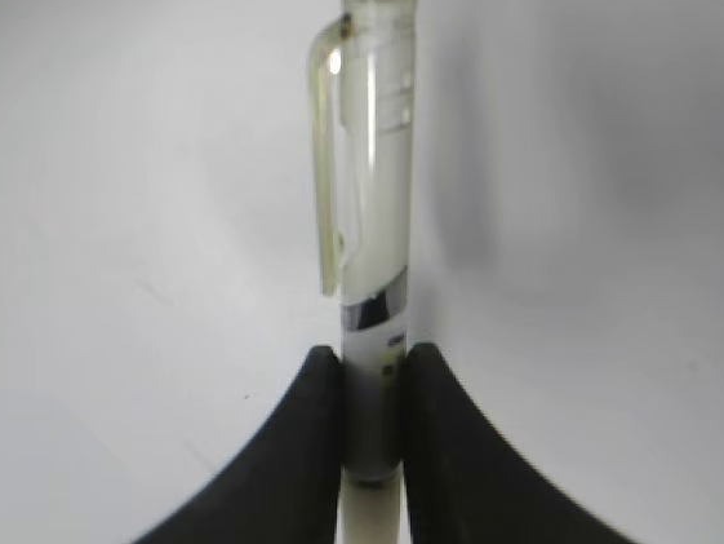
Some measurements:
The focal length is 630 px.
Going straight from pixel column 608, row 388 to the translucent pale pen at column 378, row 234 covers 9.5 centimeters.
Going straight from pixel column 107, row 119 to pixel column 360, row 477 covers 9.8 centimeters.
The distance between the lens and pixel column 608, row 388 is 16.4 centimeters.
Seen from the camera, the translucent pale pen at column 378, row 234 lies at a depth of 10.2 centimeters.
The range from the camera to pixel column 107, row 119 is 14.8 centimeters.
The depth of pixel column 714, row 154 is 14.2 centimeters.
